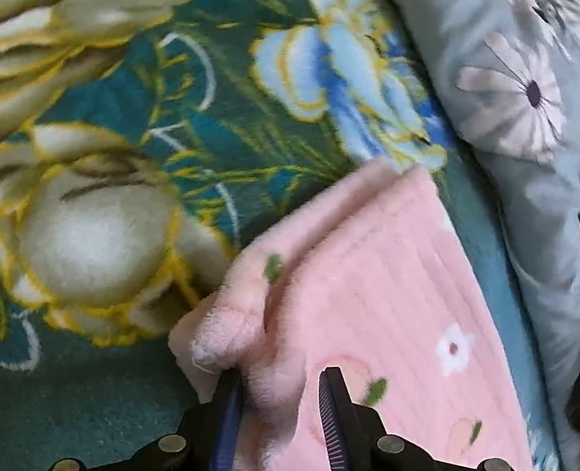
> Estimate depth: point (43, 176).
Estimated at 0.111 metres.
> Estimate depth: the pink fleece pants at (366, 316).
Estimated at 0.153 metres.
> Estimate depth: the green floral blanket at (53, 107).
Estimated at 0.116 metres.
> Estimate depth: point (169, 58).
Estimated at 0.146 metres.
> Estimate depth: point (404, 328).
Estimated at 0.164 metres.
> Estimate depth: point (30, 196).
Estimated at 0.107 metres.
